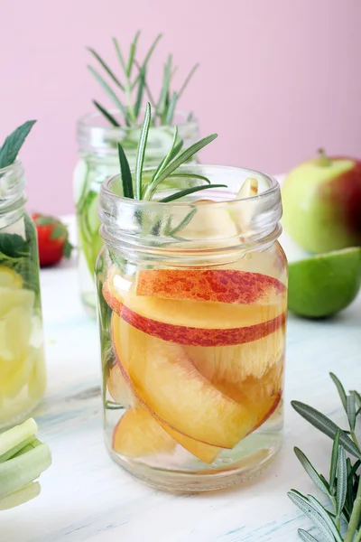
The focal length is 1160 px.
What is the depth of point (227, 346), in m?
0.473
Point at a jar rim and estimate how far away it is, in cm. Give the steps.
Location: (194, 215)
Edge pixels: (102, 222), (281, 208)
Apparent span = √((281 - 102)² + (222 - 208)²) = 180 px
Actual span ≈ 7.3 cm
Distance from the camera = focal length × actual span / apparent span = 1160 × 7.3 / 180 = 47.0 cm
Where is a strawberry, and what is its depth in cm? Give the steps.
Location: (51, 239)
Edge pixels: (46, 216), (57, 262)
Apparent span = √((57 - 46)² + (262 - 216)²) = 47 px
Actual span ≈ 3.1 cm
Distance from the camera = focal length × actual span / apparent span = 1160 × 3.1 / 47 = 76.5 cm
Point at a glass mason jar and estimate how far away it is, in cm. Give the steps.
Location: (193, 331)
Edge pixels: (190, 490), (196, 165)
Apparent span = √((196 - 190)² + (490 - 165)²) = 325 px
Actual span ≈ 13.5 cm
Distance from the camera = focal length × actual span / apparent span = 1160 × 13.5 / 325 = 48.2 cm
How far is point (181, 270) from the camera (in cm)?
47.6
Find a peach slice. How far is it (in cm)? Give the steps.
Location: (195, 318)
Edge pixels: (106, 302), (278, 327)
Apparent span = √((278 - 106)² + (327 - 302)²) = 174 px
Actual span ≈ 7.1 cm
Distance from the camera = focal length × actual span / apparent span = 1160 × 7.1 / 174 = 47.3 cm
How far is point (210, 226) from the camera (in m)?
0.471
